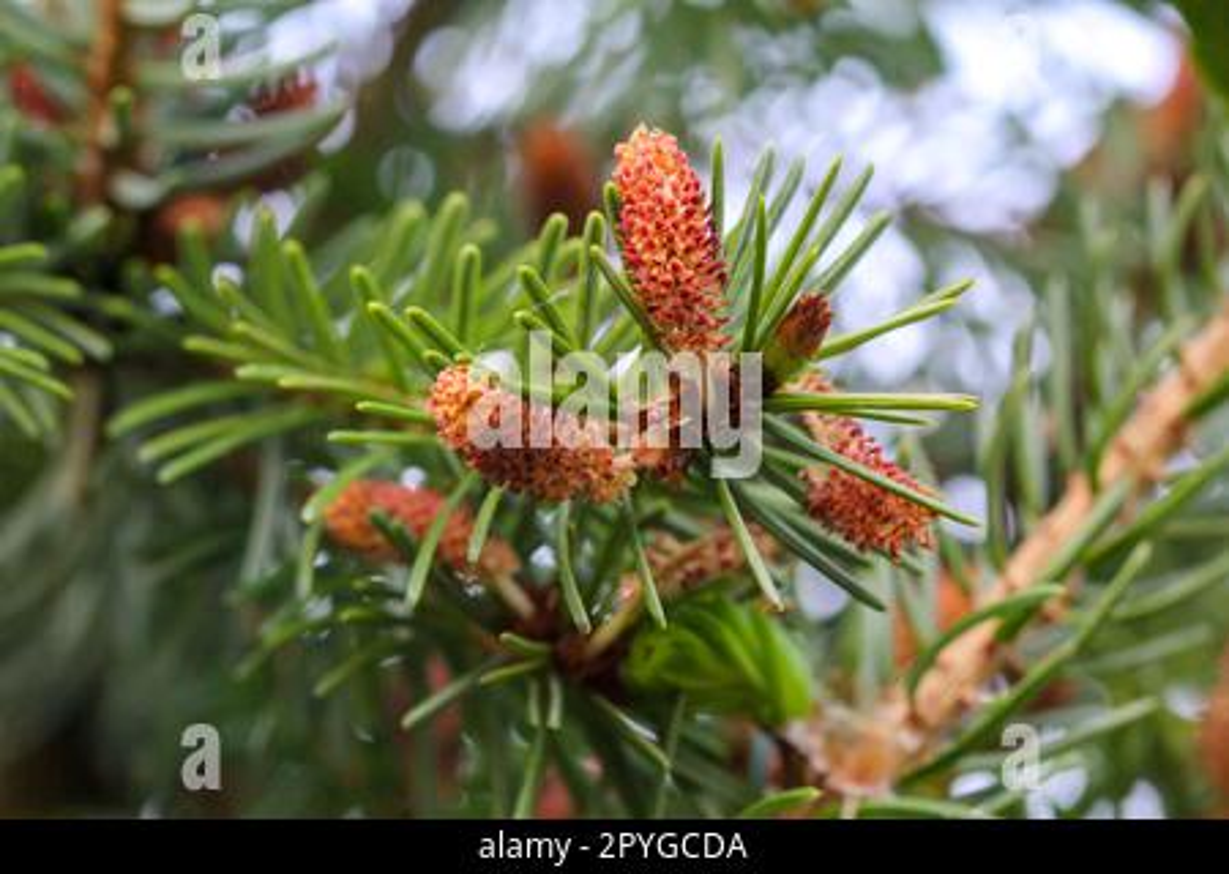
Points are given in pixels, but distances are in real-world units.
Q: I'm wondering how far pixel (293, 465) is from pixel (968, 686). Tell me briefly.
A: About 9.4 cm.
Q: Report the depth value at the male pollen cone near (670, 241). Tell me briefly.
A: Estimated at 24.6 cm.
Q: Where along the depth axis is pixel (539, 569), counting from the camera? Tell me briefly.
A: Maybe 30.4 cm.
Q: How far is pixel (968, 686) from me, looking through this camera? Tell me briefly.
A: Close to 31.7 cm.
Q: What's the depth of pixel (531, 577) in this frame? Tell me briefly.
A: 29.9 cm or so.
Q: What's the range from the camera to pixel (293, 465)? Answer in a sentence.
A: I'd estimate 34.5 cm.
